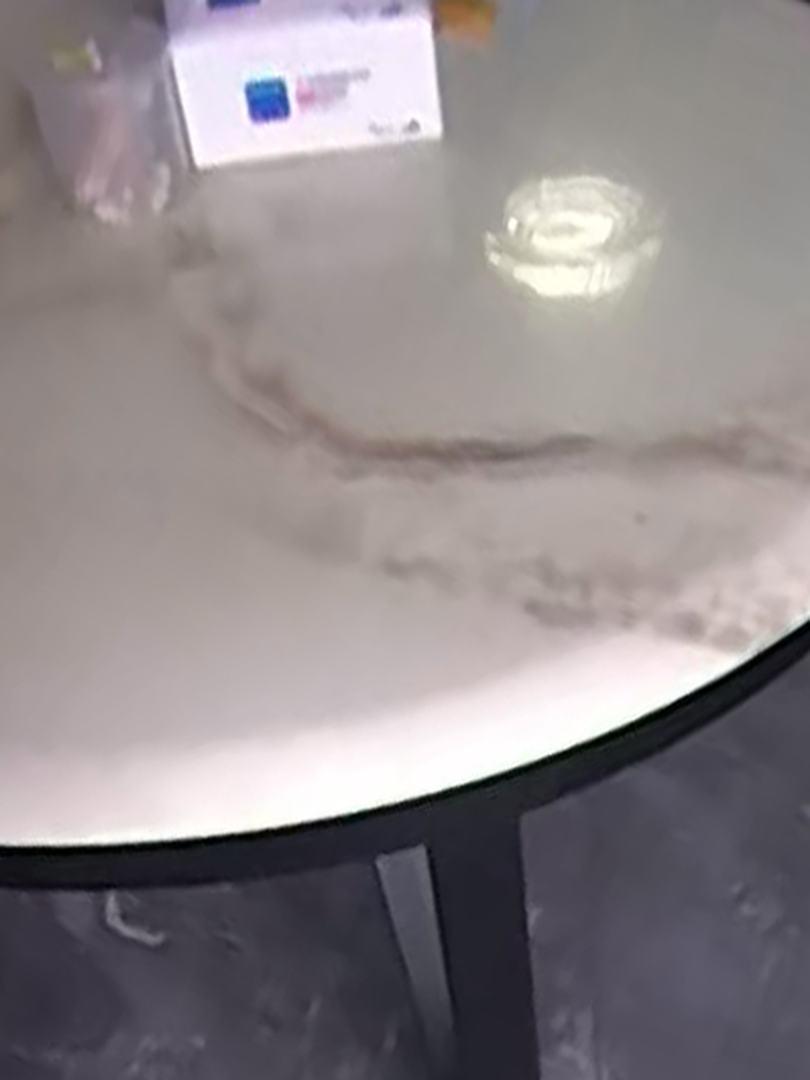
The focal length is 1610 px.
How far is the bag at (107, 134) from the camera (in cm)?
90.1
